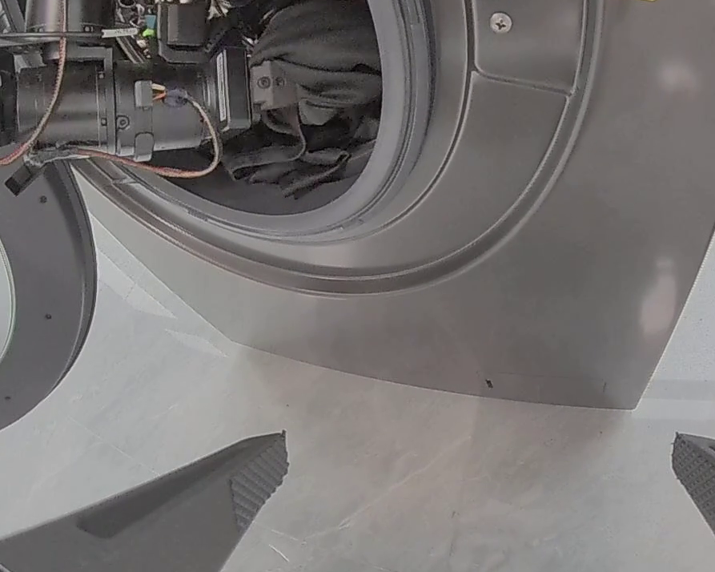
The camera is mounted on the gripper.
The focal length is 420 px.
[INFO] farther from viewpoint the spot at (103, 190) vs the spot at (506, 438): The spot at (506, 438).
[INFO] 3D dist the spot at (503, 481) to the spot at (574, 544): 10.5 centimeters.
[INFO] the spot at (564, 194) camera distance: 17.9 centimeters.
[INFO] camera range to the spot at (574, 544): 36.5 centimeters.
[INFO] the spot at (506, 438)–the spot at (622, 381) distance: 16.7 centimeters.
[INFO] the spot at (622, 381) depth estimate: 33.6 centimeters.
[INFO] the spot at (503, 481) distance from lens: 43.5 centimeters.
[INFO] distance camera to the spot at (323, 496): 51.1 centimeters.
